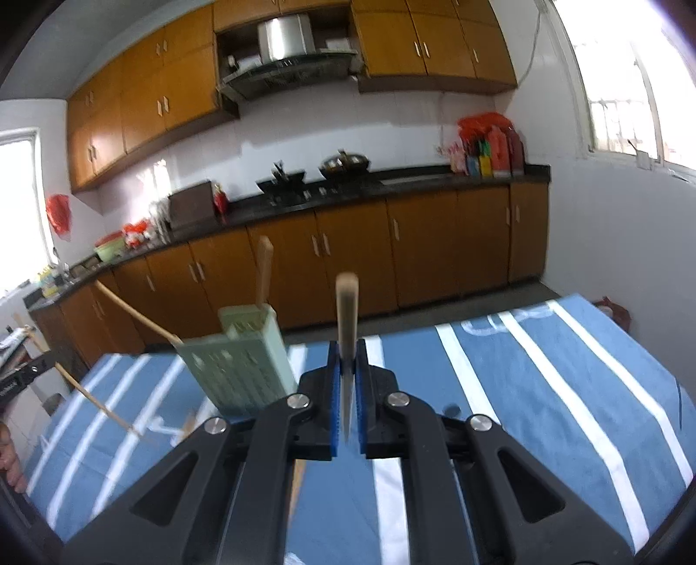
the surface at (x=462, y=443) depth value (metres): 0.06
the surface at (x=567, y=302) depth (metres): 0.43
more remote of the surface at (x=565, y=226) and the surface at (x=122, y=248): surface at (x=122, y=248)
